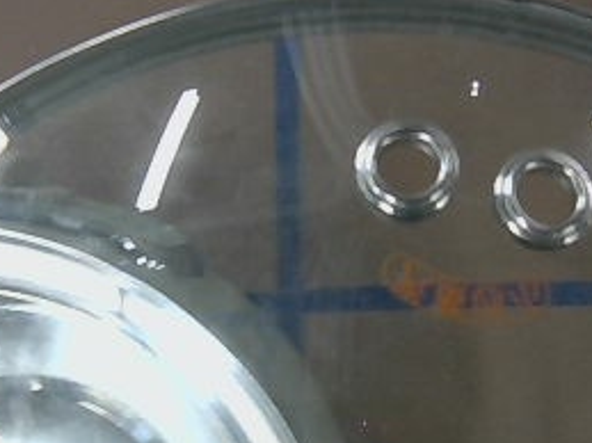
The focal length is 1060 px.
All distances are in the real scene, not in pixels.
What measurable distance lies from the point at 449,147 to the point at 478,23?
0.280 feet

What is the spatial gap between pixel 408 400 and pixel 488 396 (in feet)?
0.106

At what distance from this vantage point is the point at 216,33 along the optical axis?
0.199m

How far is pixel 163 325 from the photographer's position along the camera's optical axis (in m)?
0.259

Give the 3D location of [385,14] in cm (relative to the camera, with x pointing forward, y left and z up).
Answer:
(19.5, -1.6, 3.7)

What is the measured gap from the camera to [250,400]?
0.280 meters

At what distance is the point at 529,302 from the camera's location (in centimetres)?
38.5

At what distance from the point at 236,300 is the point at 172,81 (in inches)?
3.29

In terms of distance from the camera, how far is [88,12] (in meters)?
0.429

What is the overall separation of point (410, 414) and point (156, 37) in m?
0.231

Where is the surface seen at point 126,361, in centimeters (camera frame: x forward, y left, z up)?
(25.7, 4.1, -3.4)

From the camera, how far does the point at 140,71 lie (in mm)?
203

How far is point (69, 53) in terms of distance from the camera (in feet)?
0.644

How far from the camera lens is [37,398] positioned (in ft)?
0.808

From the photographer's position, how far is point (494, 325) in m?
0.388

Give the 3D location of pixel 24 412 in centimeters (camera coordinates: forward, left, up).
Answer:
(24.5, 6.4, -4.5)
